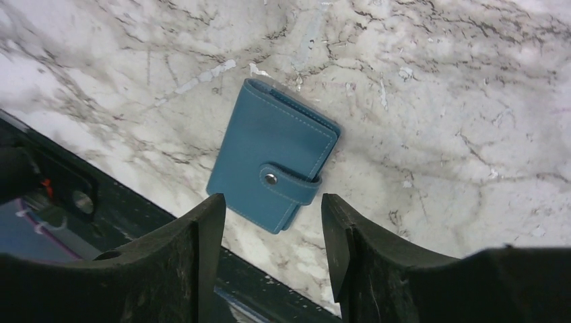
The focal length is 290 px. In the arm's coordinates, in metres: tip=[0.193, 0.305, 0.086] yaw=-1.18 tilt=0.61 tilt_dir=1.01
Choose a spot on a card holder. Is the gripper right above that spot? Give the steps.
Card holder: at (280, 137)
Where the gripper would land: (309, 159)
Offset right in the image ~ -0.022 m
Offset up in the image ~ 0.013 m
Image right, in the arm's axes = (cos(yaw), sin(yaw)) = (cos(-1.18), sin(-1.18)) = (0.381, -0.925)
Image up, in the arm's axes = (-sin(yaw), cos(yaw)) = (0.925, 0.381)
Move = offset right * image right + offset up * image up = -0.022 * (0.381, -0.925) + 0.013 * (0.925, 0.381) = (0.004, 0.025) m
New position = tip + move = (0.193, 0.305) + (0.004, 0.025) = (0.197, 0.330) m
Length of the move = sqrt(0.004**2 + 0.025**2) = 0.025 m
Lined up (within 0.02 m)? 0.025 >= 0.02, so no
